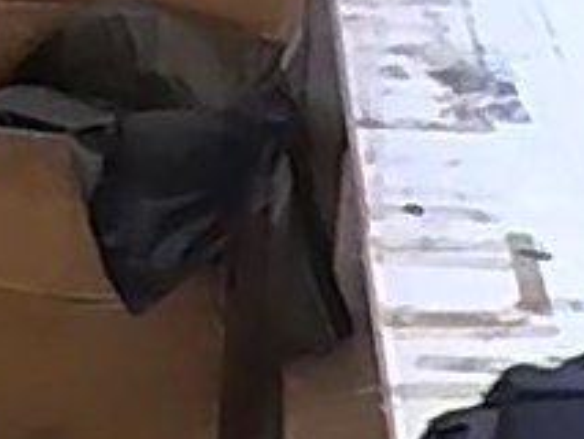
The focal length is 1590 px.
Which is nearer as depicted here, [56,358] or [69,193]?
[69,193]

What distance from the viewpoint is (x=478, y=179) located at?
0.93m

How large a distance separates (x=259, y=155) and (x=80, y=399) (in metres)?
0.33

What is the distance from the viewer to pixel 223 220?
4.336 ft

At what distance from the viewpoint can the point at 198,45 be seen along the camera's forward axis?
173.3cm

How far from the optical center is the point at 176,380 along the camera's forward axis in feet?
4.80

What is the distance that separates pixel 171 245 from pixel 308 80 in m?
0.20

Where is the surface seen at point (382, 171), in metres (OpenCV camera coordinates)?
(0.053, -0.028, 0.926)

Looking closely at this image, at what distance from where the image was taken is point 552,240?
2.912ft

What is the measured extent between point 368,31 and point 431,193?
174 millimetres

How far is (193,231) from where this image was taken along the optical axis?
1320 millimetres

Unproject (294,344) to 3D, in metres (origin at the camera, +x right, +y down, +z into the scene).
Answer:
(0.003, 0.127, 1.632)

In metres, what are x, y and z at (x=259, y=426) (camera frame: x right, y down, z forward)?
(-0.035, 0.217, 1.681)

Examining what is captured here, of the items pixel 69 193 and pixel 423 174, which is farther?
pixel 69 193

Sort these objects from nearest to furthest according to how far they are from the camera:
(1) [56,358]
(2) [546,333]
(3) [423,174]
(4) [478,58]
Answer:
(2) [546,333], (3) [423,174], (4) [478,58], (1) [56,358]

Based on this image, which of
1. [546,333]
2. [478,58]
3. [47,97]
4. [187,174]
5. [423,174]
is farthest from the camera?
[47,97]

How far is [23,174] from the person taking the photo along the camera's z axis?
1.34 meters

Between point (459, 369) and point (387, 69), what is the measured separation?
269 mm

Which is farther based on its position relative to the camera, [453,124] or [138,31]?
[138,31]

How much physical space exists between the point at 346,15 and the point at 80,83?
0.76 metres

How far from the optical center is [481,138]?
3.162ft

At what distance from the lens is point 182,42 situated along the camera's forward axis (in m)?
1.74

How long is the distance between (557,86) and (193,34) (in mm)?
772
